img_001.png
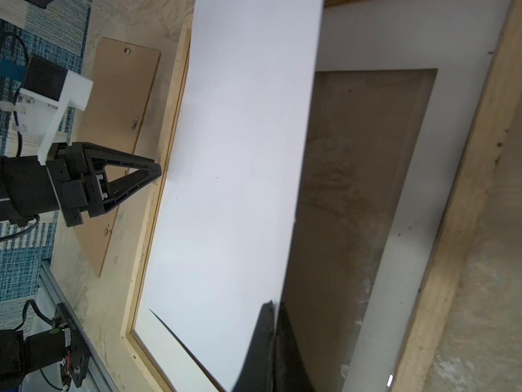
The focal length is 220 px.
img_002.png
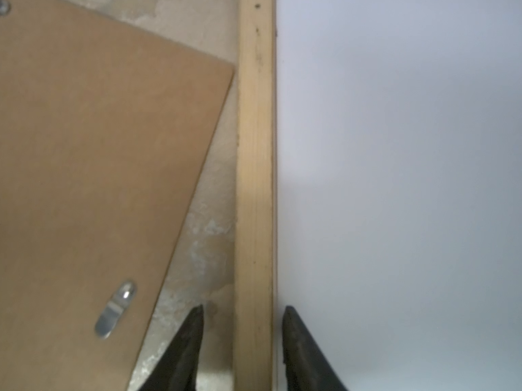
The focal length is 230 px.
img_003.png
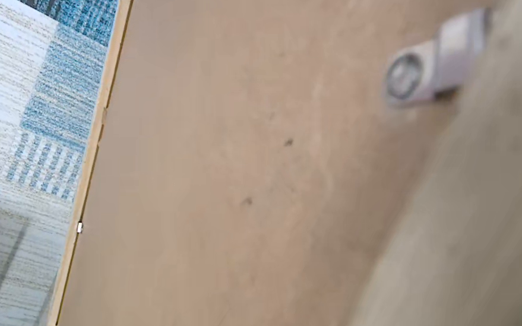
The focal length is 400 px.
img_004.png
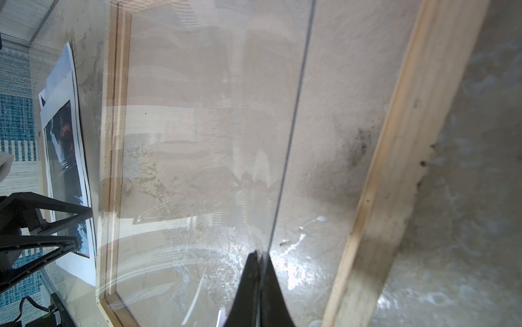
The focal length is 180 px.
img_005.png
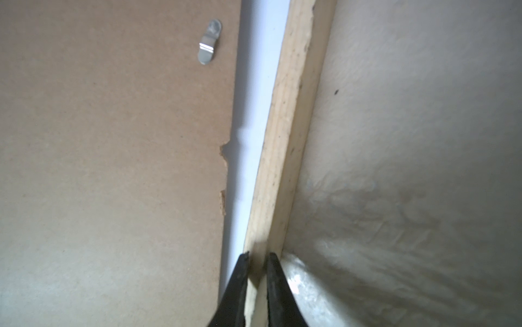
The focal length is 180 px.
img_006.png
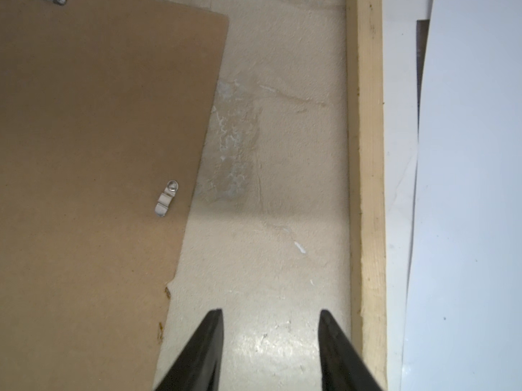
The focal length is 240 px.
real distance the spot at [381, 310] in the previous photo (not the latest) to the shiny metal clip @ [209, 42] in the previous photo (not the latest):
15 cm
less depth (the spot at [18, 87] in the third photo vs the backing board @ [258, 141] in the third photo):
The backing board @ [258, 141] in the third photo
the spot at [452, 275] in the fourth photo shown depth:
9 cm
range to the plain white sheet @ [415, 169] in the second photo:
12 cm
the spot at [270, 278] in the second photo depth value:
9 cm
